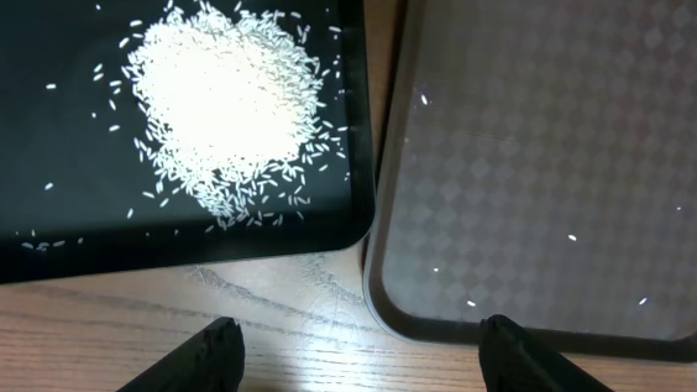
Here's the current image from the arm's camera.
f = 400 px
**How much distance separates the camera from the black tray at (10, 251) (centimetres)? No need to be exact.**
25cm

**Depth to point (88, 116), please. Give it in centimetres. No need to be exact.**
24cm

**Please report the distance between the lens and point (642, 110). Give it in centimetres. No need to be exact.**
28cm

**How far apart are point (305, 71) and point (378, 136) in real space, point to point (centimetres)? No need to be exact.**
6cm

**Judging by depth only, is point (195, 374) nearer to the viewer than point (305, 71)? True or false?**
true

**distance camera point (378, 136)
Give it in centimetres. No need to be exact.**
26cm

